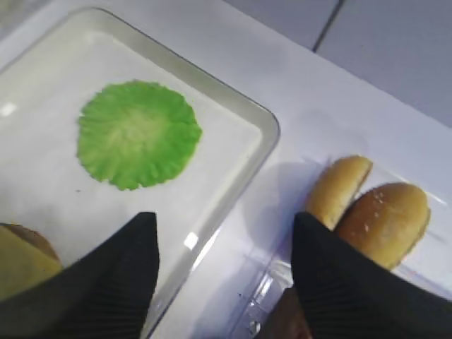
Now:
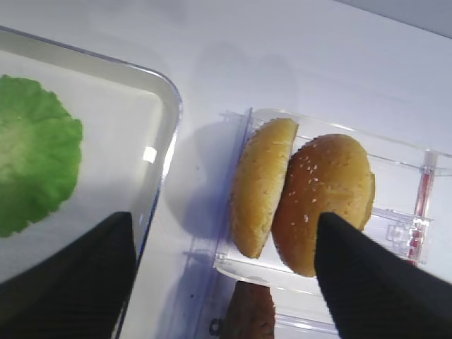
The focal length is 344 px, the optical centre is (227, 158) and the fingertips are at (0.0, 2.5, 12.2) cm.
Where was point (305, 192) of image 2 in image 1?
[369, 210]
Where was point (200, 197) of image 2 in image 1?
[269, 215]
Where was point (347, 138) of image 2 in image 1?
[411, 185]
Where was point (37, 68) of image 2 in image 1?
[187, 88]
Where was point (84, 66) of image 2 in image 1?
[219, 95]
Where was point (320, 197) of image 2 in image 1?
[382, 213]
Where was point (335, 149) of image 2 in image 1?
[400, 188]
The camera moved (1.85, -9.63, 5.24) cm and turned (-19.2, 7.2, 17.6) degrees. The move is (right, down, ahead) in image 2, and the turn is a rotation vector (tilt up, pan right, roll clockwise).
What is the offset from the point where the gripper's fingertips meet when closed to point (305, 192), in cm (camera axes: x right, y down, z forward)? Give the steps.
Match in image 1: (369, 210)
Lens distortion: small
Without the rotation = (369, 210) rotated by (19.2, -7.2, -17.6) degrees = (315, 57)
Disparity in y = 57 - 192 = -135 px
Pixels from centre = 57 - 158 = -101 px
Depth = (focal length * move down - pixels from centre * move ahead) / disparity = (344 * (-9.63) - (-101) * 5.24) / (-135) = (-3312.72 - (-529.24)) / (-135) = -2783.48 / (-135) = 20.6 cm
Right of the camera = (x - centre x) * depth / focal length = (305 - 227) * 20.6 / 344 = 4.7 cm
Down from the camera = (y - centre y) * depth / focal length = (192 - 158) * 20.6 / 344 = 2.0 cm
From the fingertips = (right, down, depth) - fingertips = (4.7, 2.0, 20.6) - (0.0, 2.5, 12.2) = (4.7, -0.5, 8.4) cm
Would the fingertips close on that exact spot? no
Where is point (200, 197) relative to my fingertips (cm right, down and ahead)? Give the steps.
Match in image 1: (269, 215)
Lens distortion: small
Without the rotation = (269, 215) rotated by (19.2, -7.2, -17.6) degrees = (223, 92)
Disparity in y = 92 - 197 = -105 px
Pixels from centre = 92 - 158 = -66 px
Depth = (focal length * move down - pixels from centre * move ahead) / disparity = (344 * (-9.63) - (-66) * 5.24) / (-105) = (-3312.72 - (-345.84)) / (-105) = -2966.88 / (-105) = 28.3 cm
Right of the camera = (x - centre x) * depth / focal length = (200 - 227) * 28.3 / 344 = -2.2 cm
Down from the camera = (y - centre y) * depth / focal length = (197 - 158) * 28.3 / 344 = 3.2 cm
From the fingertips = (right, down, depth) - fingertips = (-2.2, 3.2, 28.3) - (0.0, 2.5, 12.2) = (-2.2, 0.7, 16.1) cm
Would the fingertips close on that exact spot? no
